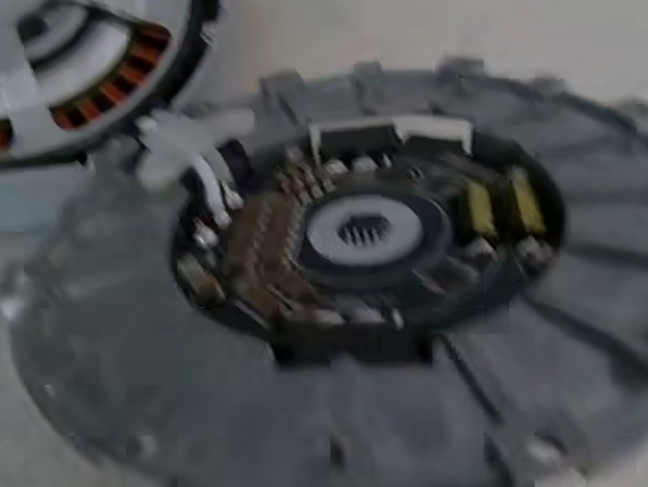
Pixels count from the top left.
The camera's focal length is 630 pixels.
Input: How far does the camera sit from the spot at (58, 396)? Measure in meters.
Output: approximately 0.06 m
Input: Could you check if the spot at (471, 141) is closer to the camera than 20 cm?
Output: yes
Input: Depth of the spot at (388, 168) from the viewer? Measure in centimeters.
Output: approximately 9 cm
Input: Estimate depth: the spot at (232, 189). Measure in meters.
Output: approximately 0.09 m
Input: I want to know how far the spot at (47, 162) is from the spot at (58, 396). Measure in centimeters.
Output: approximately 8 cm
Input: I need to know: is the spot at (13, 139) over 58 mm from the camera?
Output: yes
